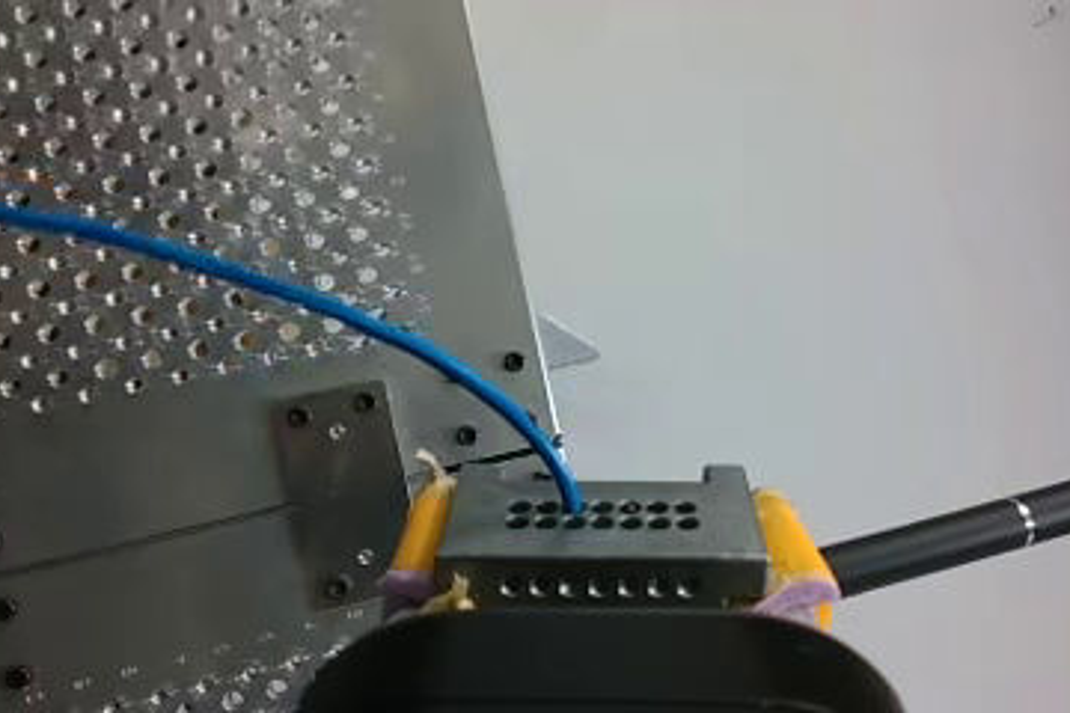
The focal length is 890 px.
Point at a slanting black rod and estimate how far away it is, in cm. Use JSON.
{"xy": [958, 539], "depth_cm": 49.8}
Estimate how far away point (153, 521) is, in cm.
40.9
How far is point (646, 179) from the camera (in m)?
1.078
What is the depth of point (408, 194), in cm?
43.2
